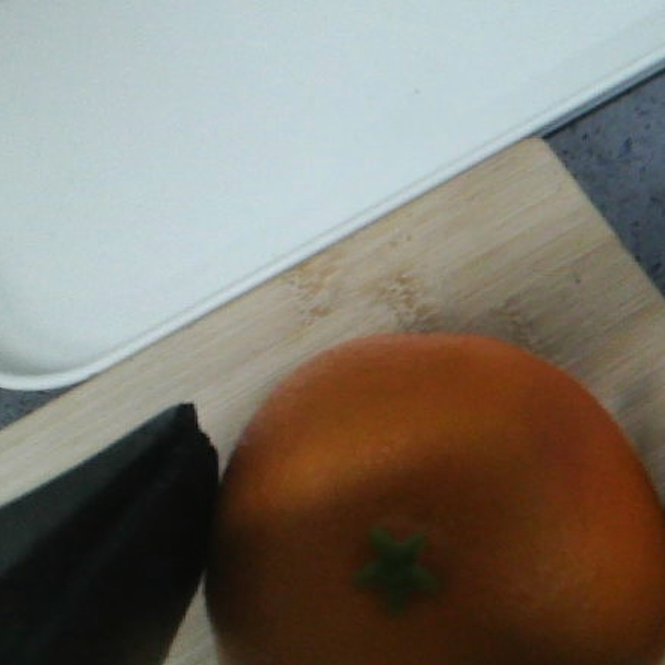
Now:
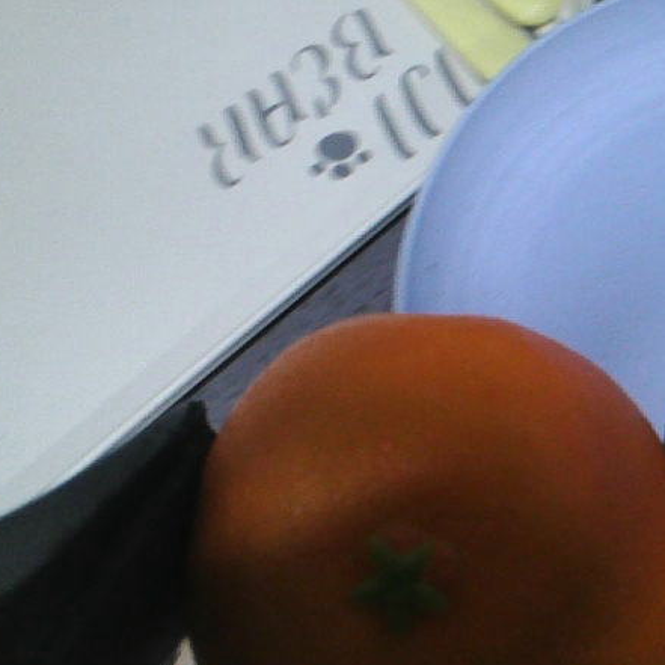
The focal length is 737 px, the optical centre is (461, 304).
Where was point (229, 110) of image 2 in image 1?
out of view
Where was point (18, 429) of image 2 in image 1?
[428, 91]
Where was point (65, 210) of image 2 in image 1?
out of view
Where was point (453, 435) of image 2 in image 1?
moved
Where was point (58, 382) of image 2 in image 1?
[474, 50]
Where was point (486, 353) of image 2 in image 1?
moved
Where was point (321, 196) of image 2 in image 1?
out of view
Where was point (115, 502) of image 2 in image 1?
on the gripper
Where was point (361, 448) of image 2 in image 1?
moved
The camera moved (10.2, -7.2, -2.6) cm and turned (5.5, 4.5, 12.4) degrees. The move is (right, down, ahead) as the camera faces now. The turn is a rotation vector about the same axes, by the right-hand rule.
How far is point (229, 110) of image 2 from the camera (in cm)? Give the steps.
Match in image 1: out of view, so can't triangulate
Estimated depth ≈ 27.5 cm
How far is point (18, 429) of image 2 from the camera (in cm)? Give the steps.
Match in image 1: (428, 91)
Lens distortion: small
With the camera's turn undone = (428, 91) rotated by (-5.5, -4.5, -12.4) degrees = (334, 182)
Disparity in x = 334 - 18 = 316 px
Pixels from centre = 334 - 461 = -127 px
Depth = (focal length · move right - pixels from centre · move ahead) / disparity = (737 · 10.2 - (-127) · (-2.6)) / 316 = (7517.4 - 330.2) / 316 = 7187.2 / 316 = 22.7 cm
